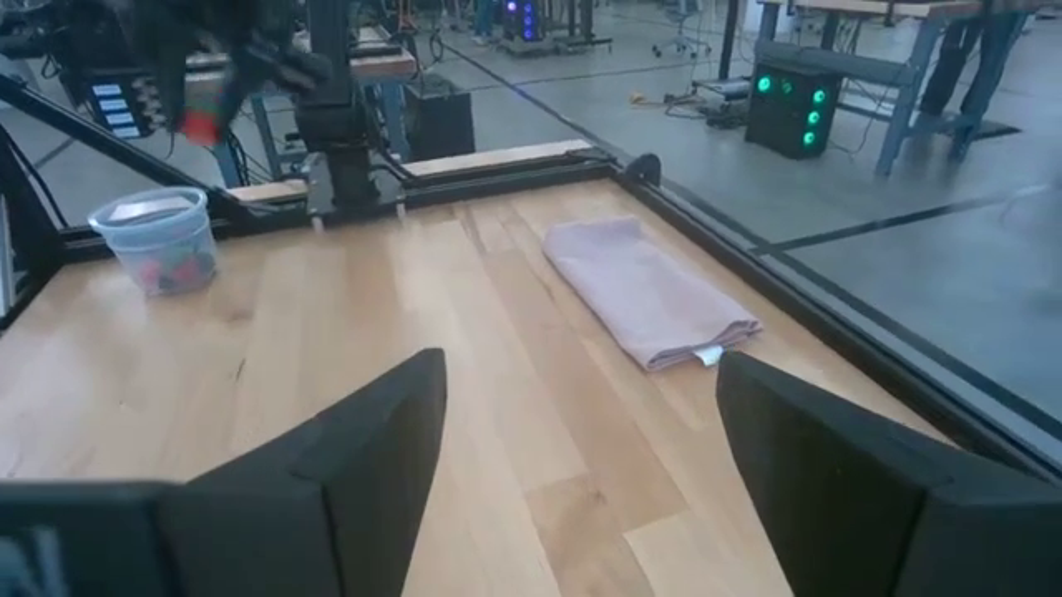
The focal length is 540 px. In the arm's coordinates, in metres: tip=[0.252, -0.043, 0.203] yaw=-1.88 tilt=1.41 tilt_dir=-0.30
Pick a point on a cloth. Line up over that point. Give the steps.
Cloth: at (669, 315)
Spot straight below the gripper: below the image
Gap right in the image ≈ 0.103 m
Gap up in the image ≈ 0.318 m
Image right, in the arm's axes = (cos(yaw), sin(yaw)) = (cos(-1.88), sin(-1.88)) = (-0.304, -0.953)
Image up, in the arm's axes = (-sin(yaw), cos(yaw)) = (0.953, -0.304)
Move = gap right × image right + gap up × image up = 0.103 × (-0.304, -0.953) + 0.318 × (0.953, -0.304) = (0.272, -0.195) m
Target = tip + move = (0.252, -0.043) + (0.272, -0.195) = (0.524, -0.238) m
Length of the move = √(0.272² + (-0.195)²) = 0.335 m
Lined up before the move (within 0.02 m)? 0.335 ≥ 0.02, so no
